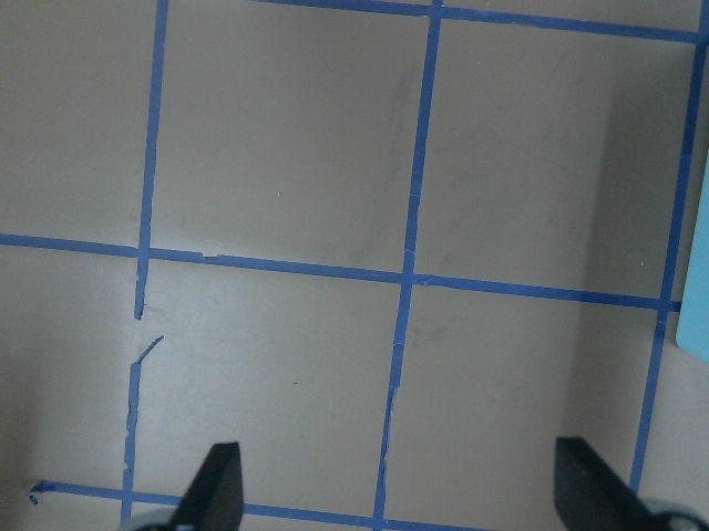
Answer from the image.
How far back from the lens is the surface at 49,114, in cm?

46.8

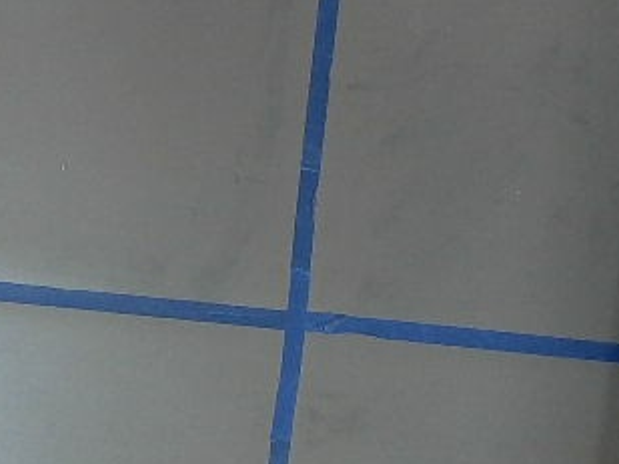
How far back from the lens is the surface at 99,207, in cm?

46.7

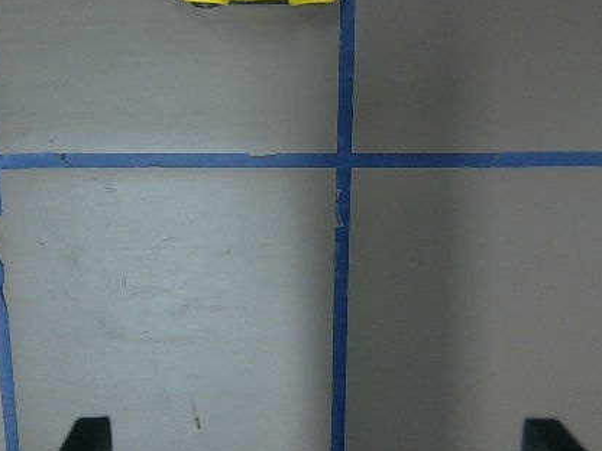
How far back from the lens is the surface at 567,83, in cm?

44.9

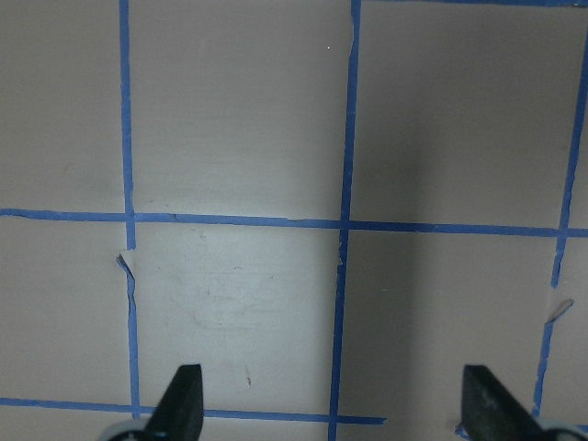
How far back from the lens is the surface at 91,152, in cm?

46.8

